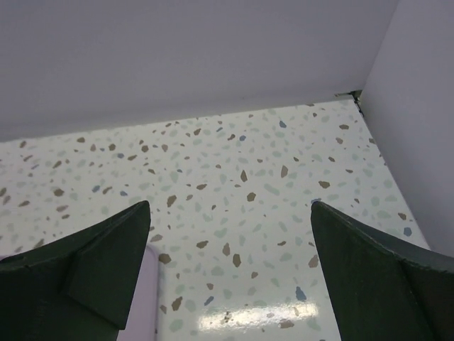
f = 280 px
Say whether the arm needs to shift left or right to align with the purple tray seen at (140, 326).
left

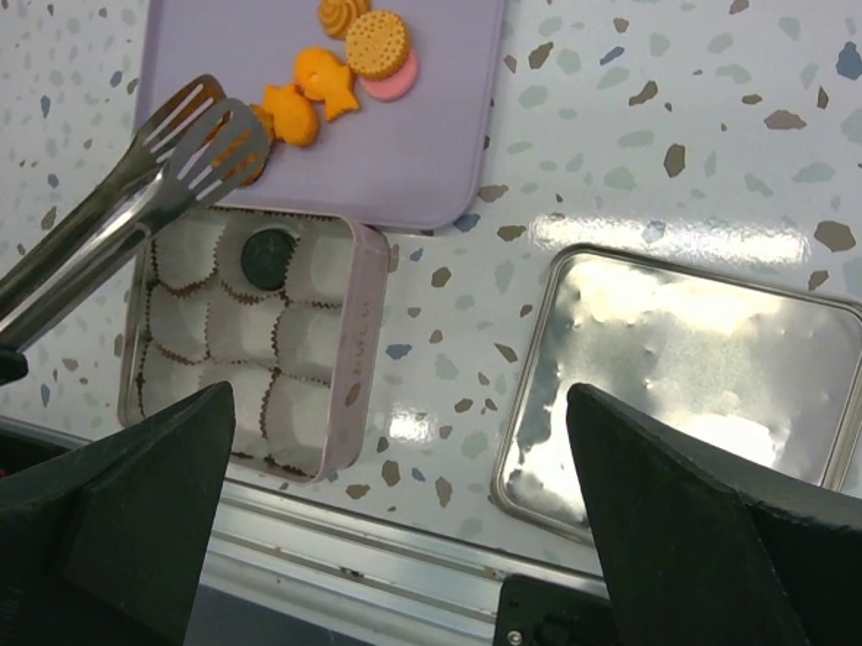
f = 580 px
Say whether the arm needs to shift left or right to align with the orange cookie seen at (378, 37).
left

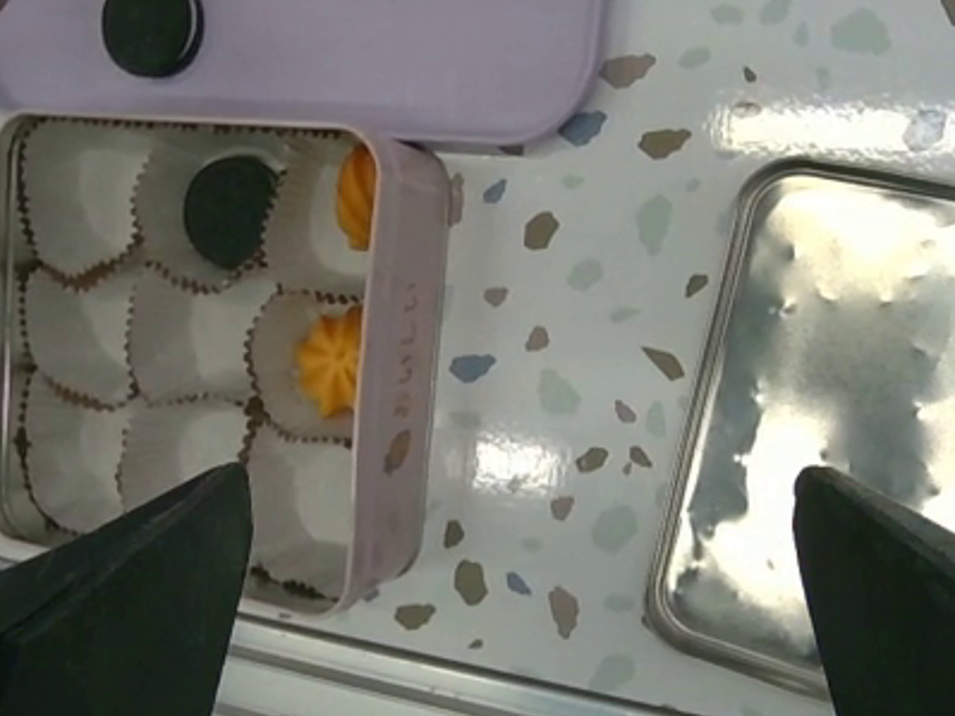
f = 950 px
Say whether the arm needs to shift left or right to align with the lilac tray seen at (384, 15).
left

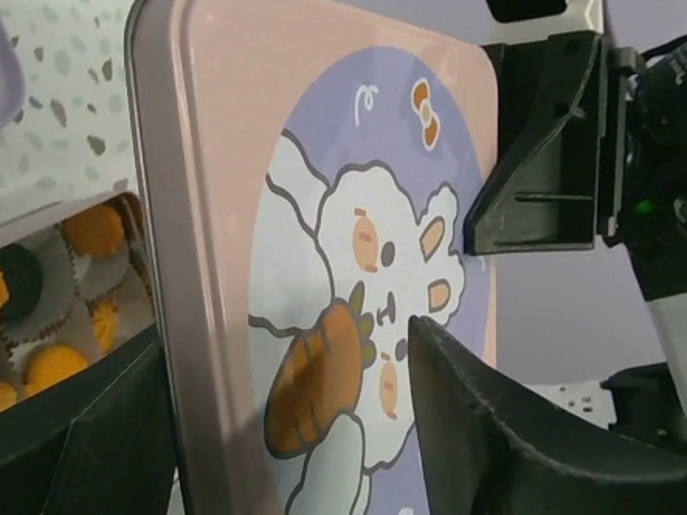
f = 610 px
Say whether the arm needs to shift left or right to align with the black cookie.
left

